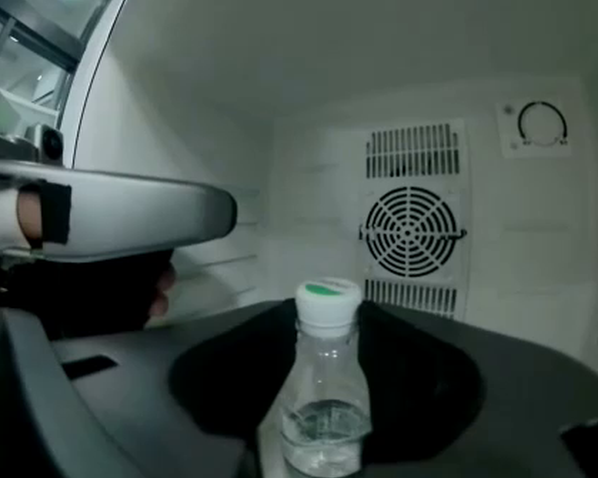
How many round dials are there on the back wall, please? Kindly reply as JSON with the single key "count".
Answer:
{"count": 1}
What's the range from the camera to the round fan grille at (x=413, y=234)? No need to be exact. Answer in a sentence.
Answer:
Its depth is about 17 centimetres.
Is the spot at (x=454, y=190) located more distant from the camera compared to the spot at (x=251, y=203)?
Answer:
Nope
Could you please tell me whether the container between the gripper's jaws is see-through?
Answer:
Yes, it is.
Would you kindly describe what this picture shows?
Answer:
A gripper with dark jaws holds a clear bottle with a white and green cap, partly filled with clear liquid, inside a pale compartment with a vented back wall and a dial.
